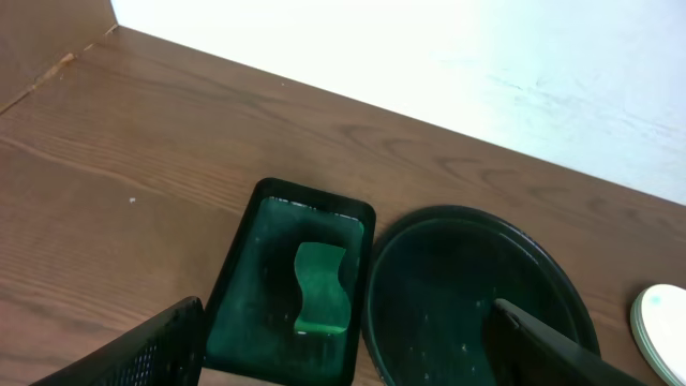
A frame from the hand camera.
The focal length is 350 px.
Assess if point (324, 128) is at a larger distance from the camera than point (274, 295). Yep.
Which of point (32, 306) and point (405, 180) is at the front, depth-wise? Point (32, 306).
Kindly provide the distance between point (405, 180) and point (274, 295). 30.7 cm.
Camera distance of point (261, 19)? 63.0 cm.
